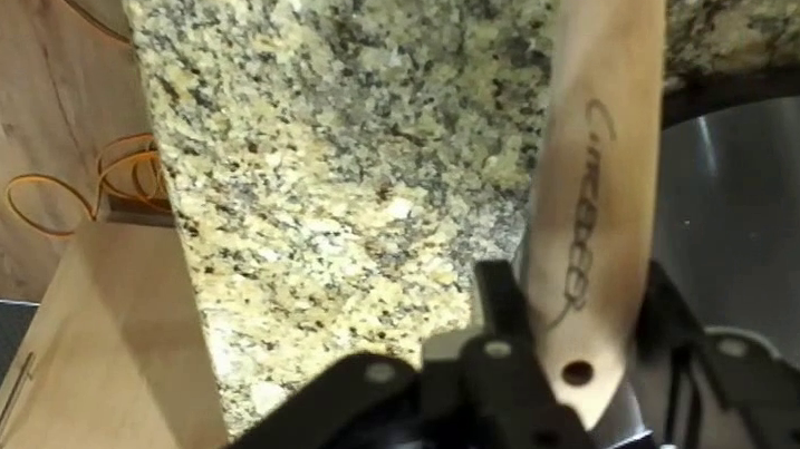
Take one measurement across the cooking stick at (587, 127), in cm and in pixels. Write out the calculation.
Actual size ~ 2.0 cm
Endpoints: (548, 123), (659, 137)
Size in the image = sqrt((659 - 548)**2 + (137 - 123)**2) = 112 px
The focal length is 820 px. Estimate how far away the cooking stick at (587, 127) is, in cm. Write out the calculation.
Distance from the camera = focal length * actual size / size in the image = 820 * 2.0 / 112 = 14.6 cm
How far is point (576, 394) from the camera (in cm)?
15.5
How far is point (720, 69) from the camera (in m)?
0.375
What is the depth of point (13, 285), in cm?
207.4
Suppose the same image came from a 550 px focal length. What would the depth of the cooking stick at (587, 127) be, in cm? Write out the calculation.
Distance from the camera = focal length * actual size / size in the image = 550 * 2.0 / 112 = 9.8 cm
